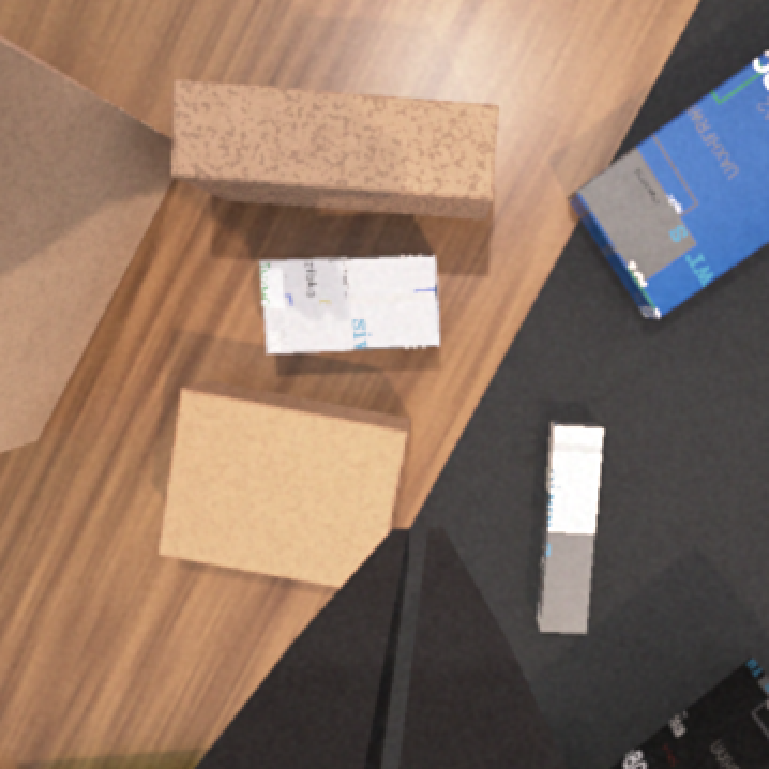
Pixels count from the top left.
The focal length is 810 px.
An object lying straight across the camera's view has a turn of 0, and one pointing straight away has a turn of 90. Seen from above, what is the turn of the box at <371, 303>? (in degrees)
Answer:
3°
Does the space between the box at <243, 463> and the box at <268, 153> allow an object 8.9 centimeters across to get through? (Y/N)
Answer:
N
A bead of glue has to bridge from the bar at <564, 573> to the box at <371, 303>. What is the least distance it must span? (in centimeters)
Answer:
4.5 centimeters
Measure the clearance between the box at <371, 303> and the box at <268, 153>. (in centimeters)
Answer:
1.3 centimeters
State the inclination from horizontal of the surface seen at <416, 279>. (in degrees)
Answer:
0°
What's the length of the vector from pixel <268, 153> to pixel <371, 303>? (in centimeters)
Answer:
5.3 centimeters
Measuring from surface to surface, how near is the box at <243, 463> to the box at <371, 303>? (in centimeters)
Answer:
1.4 centimeters
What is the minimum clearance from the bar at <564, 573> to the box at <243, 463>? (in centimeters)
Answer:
4.6 centimeters
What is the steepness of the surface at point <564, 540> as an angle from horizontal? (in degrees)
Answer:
0°
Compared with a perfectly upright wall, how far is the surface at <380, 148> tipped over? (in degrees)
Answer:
90°
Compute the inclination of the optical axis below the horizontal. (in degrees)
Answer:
82°
